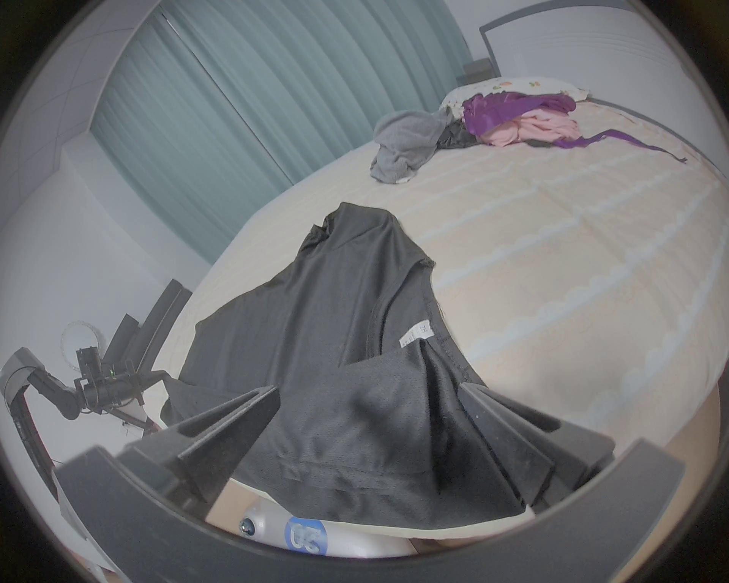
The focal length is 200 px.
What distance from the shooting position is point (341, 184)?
0.580m

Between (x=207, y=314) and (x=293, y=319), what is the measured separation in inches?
16.65

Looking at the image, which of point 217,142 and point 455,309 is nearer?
point 455,309

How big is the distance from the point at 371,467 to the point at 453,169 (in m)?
0.438

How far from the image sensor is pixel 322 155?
134.2 centimetres

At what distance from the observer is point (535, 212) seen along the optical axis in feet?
0.559

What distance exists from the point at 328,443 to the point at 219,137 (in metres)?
2.068

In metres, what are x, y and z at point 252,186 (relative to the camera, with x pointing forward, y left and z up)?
(1.500, 1.008, 0.944)

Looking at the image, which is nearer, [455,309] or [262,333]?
[455,309]

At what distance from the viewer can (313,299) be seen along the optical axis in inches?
10.17

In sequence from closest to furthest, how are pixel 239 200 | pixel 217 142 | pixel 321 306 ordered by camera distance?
pixel 321 306 → pixel 217 142 → pixel 239 200

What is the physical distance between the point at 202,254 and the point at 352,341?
2.899 m

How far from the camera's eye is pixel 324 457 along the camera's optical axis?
0.121 meters

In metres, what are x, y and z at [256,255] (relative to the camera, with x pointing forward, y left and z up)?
(0.549, 0.327, 0.111)

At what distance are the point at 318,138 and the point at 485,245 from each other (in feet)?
5.275

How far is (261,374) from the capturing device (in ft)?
0.714

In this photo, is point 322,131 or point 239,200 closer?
point 322,131

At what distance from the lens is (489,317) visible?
0.459ft

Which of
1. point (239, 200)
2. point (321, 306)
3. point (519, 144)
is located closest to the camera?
point (321, 306)

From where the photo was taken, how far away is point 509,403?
63 mm

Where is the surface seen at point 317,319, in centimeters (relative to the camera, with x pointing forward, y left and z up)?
(22.8, 5.4, -3.3)

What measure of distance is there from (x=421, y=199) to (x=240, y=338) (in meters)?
0.380

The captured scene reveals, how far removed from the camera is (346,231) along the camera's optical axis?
0.325 metres
